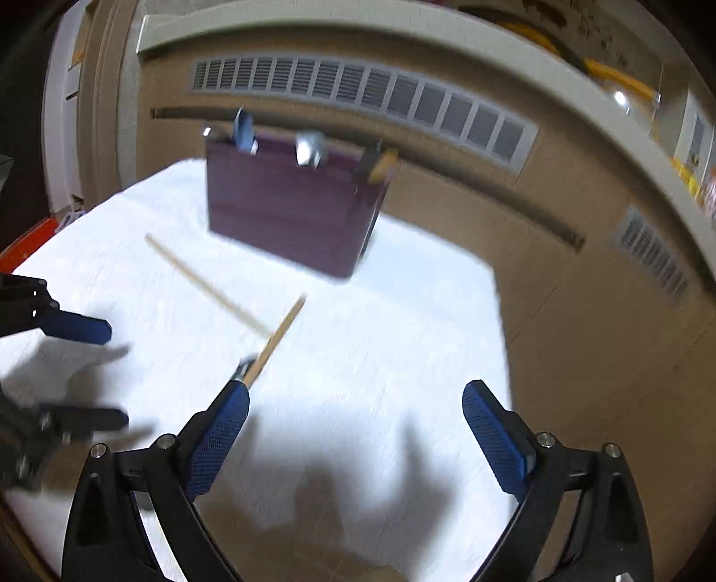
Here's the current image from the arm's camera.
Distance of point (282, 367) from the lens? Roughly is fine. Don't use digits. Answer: Seven inches.
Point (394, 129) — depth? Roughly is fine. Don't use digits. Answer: Twelve inches.
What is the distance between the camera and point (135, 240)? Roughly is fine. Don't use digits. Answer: Nine inches.
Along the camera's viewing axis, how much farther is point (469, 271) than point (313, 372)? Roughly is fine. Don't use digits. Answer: Six inches.
